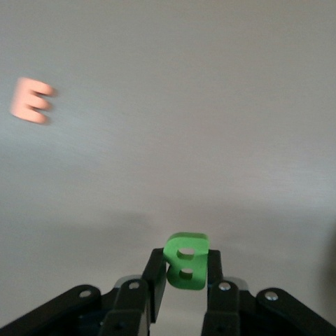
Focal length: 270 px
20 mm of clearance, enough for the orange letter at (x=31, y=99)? no
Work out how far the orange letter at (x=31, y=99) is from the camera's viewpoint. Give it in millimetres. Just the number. 210
